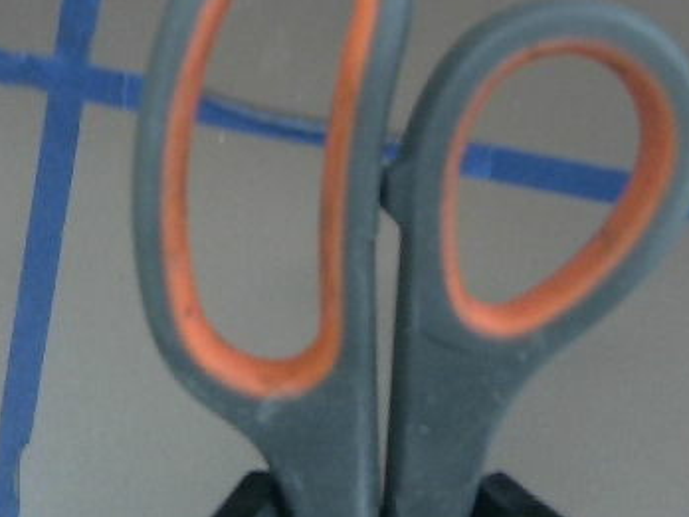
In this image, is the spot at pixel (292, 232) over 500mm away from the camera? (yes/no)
no
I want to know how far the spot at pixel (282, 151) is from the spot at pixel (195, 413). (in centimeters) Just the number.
8.2
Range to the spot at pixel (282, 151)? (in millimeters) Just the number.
254
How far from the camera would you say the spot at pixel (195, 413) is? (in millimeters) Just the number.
274
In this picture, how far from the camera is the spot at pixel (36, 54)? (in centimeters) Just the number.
24.2
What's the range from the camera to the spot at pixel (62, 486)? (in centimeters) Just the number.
27.8
